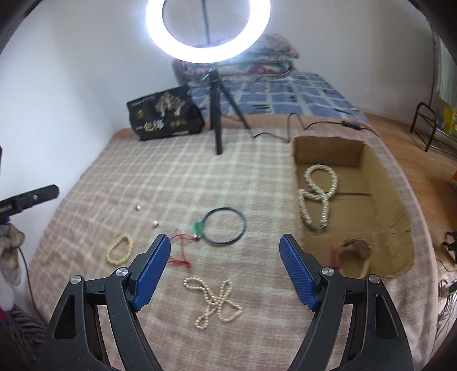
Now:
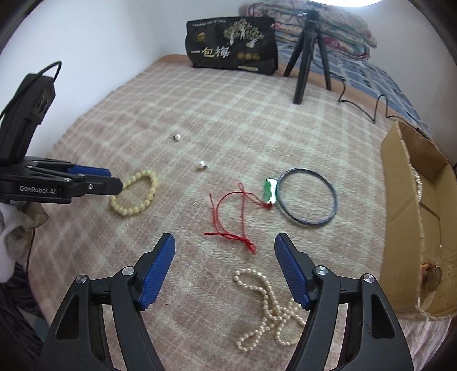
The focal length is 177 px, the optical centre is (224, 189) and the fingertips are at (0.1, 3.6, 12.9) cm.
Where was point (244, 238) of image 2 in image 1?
[185, 261]
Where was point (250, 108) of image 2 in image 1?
[182, 172]
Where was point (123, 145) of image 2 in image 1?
[105, 220]
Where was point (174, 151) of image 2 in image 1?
[138, 218]
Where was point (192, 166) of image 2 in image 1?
[150, 225]
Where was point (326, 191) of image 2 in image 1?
[237, 217]
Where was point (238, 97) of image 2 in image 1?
[174, 164]
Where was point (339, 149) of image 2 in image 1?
[248, 182]
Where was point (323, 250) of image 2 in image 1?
[237, 256]
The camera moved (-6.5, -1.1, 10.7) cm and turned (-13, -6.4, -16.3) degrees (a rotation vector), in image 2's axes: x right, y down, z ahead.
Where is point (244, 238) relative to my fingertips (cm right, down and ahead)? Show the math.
Match in image 1: (185, 261)
Lens distortion: too large to triangulate
Estimated depth ≈ 14.7 cm
Right of the camera = (x - centre x) × depth / focal length = (244 - 224) × 14.7 / 177 = 1.7 cm
Down from the camera = (y - centre y) × depth / focal length = (238 - 189) × 14.7 / 177 = 4.1 cm
Offset = (right, down, depth) - fingertips = (1.7, 4.1, 14.7) - (0.1, 3.6, 12.9) = (1.6, 0.5, 1.8) cm
Between the fingers? no
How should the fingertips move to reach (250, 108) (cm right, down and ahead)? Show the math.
Match in image 1: (182, 172)
Lens distortion: too large to triangulate
Estimated depth ≈ 25.6 cm
Right of the camera ≈ 4.0 cm
Down from the camera ≈ -12.9 cm
Offset = (right, down, depth) - fingertips = (4.0, -12.9, 25.6) - (0.1, 3.6, 12.9) = (3.9, -16.5, 12.7) cm
Between the fingers? no
